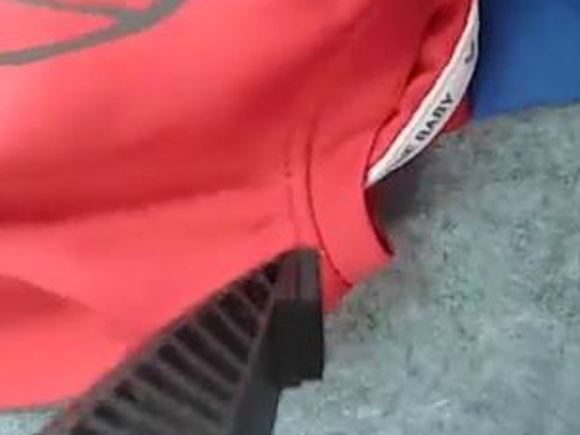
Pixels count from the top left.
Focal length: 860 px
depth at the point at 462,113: 19 centimeters.
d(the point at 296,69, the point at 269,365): 7 centimeters.
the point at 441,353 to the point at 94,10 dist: 13 centimeters.
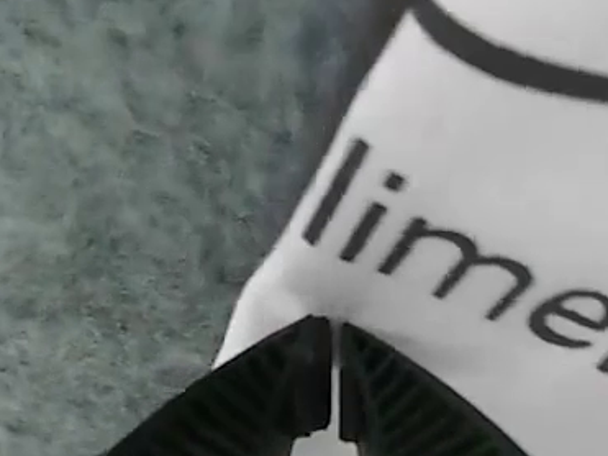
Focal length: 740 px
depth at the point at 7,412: 22 centimeters.
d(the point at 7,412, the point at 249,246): 10 centimeters.
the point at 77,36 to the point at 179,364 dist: 9 centimeters.
